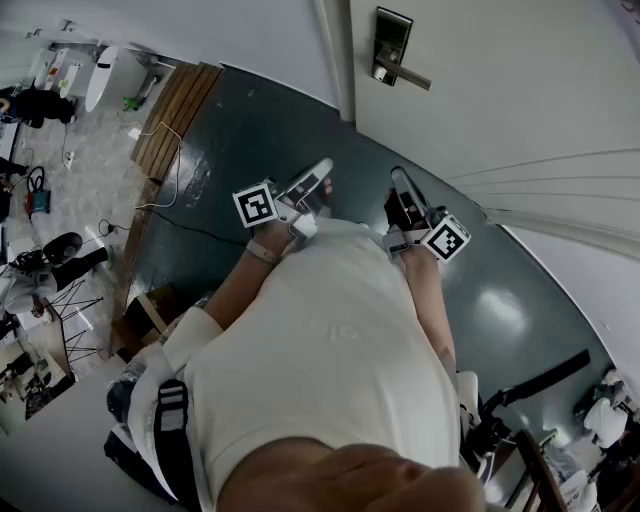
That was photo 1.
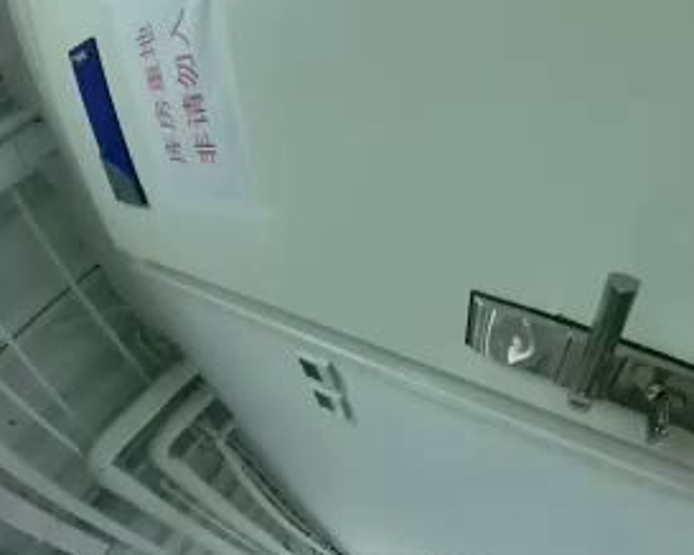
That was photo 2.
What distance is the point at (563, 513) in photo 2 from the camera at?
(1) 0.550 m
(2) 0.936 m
(1)
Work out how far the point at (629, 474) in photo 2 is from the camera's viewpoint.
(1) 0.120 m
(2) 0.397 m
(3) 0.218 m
(2)
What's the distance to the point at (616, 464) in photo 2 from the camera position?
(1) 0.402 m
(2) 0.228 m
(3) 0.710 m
(1)
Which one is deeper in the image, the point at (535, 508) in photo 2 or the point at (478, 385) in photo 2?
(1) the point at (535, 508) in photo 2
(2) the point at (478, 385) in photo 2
(1)
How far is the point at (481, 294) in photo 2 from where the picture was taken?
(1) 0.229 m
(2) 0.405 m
(2)
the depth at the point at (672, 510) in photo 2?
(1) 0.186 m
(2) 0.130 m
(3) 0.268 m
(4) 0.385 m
(4)
